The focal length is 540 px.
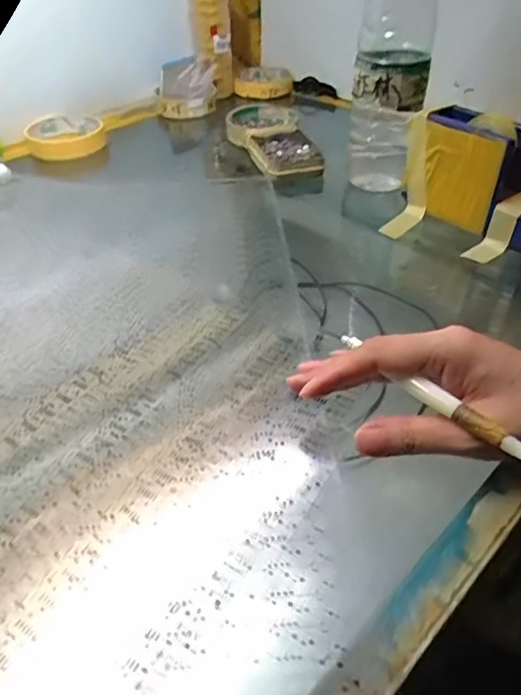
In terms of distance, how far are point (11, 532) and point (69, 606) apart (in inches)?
1.96

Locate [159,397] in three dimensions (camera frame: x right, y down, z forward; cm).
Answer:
(-6.0, 3.0, 32.4)

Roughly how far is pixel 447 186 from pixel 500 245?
67mm

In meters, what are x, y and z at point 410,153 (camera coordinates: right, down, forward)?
(0.132, -0.171, 0.479)

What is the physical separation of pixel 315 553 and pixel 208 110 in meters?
0.636

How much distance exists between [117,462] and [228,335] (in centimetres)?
11.8

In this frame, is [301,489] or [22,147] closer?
[301,489]

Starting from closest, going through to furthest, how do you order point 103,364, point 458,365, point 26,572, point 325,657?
point 325,657 → point 26,572 → point 458,365 → point 103,364

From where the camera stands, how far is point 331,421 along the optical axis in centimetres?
30.8

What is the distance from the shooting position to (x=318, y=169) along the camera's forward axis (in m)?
0.558

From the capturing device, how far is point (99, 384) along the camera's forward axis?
1.094 ft

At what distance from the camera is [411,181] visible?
0.490 meters

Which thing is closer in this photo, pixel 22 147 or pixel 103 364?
pixel 103 364

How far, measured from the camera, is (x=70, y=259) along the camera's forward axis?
0.616 m

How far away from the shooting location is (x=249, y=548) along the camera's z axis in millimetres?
249

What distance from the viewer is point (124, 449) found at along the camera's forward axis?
29.4cm

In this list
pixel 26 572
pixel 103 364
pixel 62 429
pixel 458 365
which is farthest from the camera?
pixel 103 364

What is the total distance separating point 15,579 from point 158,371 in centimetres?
14.4

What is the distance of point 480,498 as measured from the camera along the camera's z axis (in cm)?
27.3

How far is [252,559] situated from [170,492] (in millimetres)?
55

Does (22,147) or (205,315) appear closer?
(205,315)

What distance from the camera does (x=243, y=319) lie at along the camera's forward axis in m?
0.379

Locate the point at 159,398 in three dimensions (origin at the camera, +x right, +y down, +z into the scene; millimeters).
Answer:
(-60, 30, 323)
